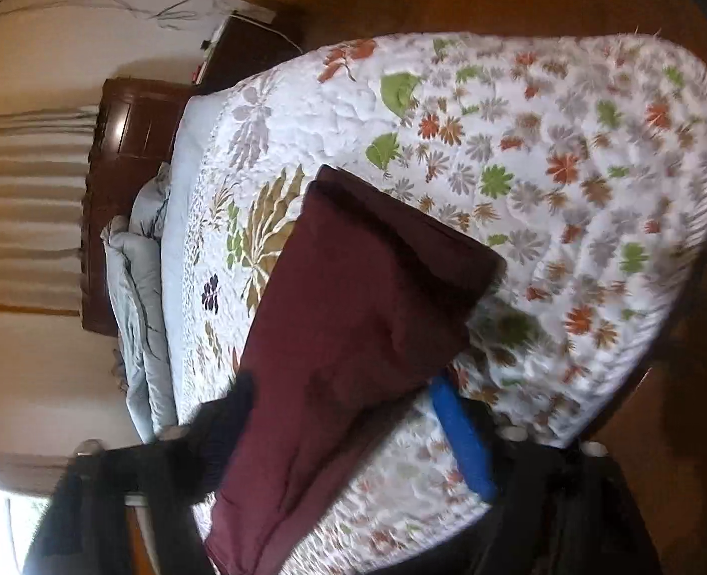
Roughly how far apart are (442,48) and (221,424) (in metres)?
0.211

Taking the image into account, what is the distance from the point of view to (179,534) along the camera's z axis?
40mm

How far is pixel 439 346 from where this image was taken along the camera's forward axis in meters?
0.120

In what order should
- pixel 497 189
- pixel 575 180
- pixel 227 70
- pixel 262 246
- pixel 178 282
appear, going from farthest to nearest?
pixel 227 70, pixel 178 282, pixel 262 246, pixel 497 189, pixel 575 180

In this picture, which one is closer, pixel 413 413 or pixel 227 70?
pixel 413 413

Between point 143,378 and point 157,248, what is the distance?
62.9cm

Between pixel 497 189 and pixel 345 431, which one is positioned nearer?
pixel 497 189

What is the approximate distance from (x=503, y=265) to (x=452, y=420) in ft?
0.206

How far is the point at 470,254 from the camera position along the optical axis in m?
0.119

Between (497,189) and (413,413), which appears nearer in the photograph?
(497,189)

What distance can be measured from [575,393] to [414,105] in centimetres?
16.1

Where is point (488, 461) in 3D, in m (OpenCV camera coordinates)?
(0.037, 0.046, 0.068)

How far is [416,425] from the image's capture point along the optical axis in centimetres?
14.4

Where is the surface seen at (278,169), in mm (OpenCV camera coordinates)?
(-67, -108, 262)

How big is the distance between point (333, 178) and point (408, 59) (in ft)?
0.305

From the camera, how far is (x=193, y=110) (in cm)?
109.6

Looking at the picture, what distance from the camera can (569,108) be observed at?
0.284 feet

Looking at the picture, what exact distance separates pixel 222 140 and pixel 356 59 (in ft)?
1.166

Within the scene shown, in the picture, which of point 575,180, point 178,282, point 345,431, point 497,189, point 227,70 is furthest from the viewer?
point 227,70

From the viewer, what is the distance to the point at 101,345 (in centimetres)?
181.9

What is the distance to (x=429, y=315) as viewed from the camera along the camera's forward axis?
0.122m

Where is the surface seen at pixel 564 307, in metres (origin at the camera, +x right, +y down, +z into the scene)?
(0.083, 0.007, 0.101)

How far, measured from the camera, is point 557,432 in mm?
109
